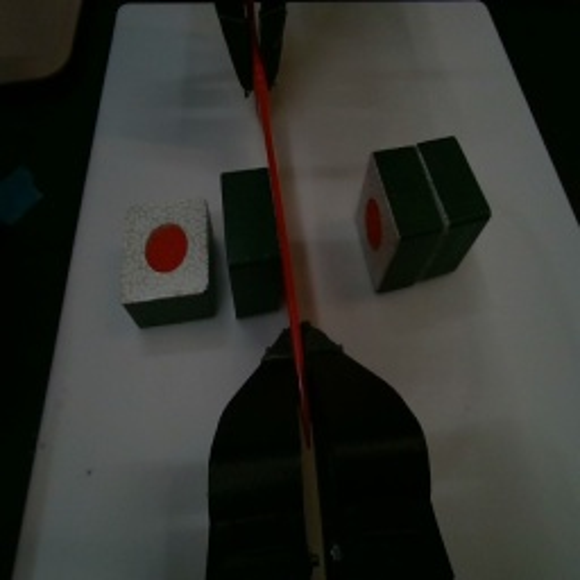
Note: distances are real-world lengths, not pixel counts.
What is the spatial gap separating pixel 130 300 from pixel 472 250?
158mm

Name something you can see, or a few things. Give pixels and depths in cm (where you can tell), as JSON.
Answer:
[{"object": "single dark green sushi block", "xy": [245, 248], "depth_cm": 12.5}, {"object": "blade", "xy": [279, 209]}]

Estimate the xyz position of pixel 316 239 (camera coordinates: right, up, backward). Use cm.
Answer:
(1.2, 1.9, -17.3)

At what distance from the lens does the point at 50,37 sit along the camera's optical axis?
0.719ft

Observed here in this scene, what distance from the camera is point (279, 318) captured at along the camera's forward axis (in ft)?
0.514

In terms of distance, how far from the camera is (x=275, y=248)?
0.413ft

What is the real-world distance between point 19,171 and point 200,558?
0.177 meters

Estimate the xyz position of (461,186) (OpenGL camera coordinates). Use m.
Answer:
(0.067, 0.031, -0.137)

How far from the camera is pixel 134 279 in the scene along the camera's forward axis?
0.138 metres

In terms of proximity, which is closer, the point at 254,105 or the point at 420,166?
the point at 420,166

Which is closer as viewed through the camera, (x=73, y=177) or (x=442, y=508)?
(x=442, y=508)

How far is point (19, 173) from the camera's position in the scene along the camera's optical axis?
0.609 ft

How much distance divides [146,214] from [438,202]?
0.119 metres

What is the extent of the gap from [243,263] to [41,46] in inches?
7.81

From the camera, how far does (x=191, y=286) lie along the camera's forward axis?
0.452 ft

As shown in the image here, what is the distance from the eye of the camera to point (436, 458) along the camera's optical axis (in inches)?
5.50

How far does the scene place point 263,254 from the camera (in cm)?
12.4
